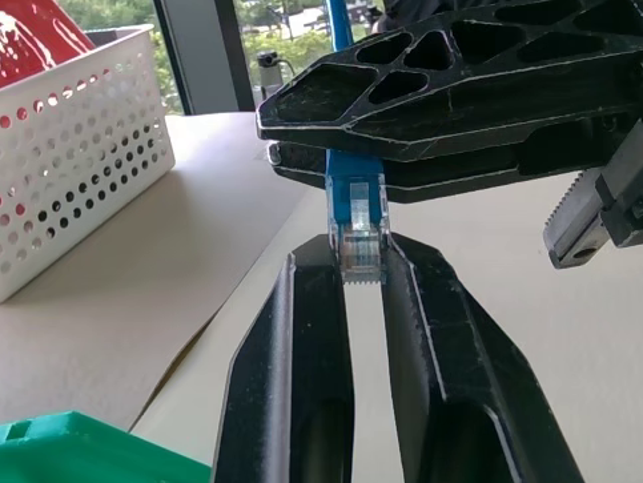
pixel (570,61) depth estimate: 4 inches
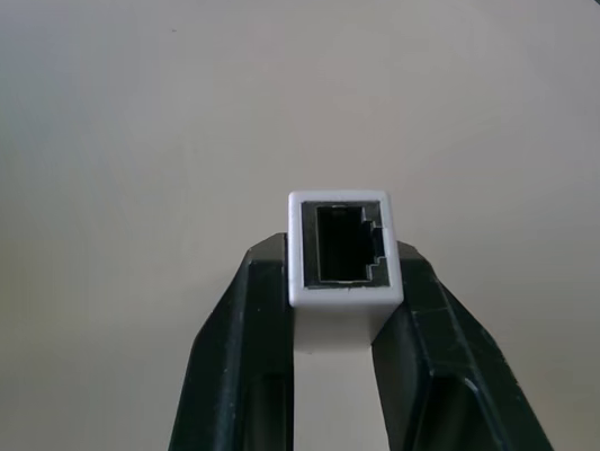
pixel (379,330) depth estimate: 3 inches
